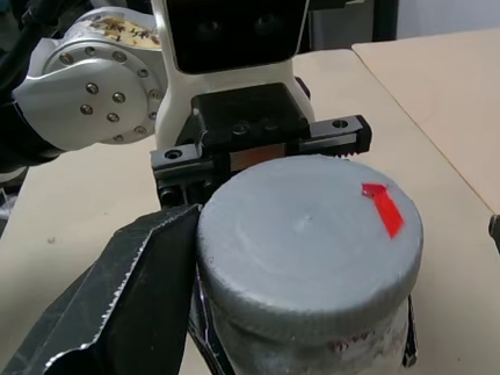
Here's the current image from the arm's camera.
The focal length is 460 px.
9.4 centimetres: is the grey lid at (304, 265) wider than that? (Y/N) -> N
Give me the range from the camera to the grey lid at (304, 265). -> 3.4 inches
